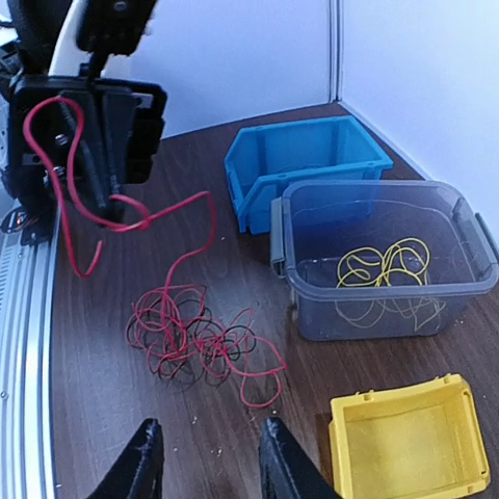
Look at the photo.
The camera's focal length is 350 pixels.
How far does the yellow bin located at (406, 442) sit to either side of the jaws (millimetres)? 220 millimetres right or so.
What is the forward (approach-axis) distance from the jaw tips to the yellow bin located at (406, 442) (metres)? Close to 0.131 metres.
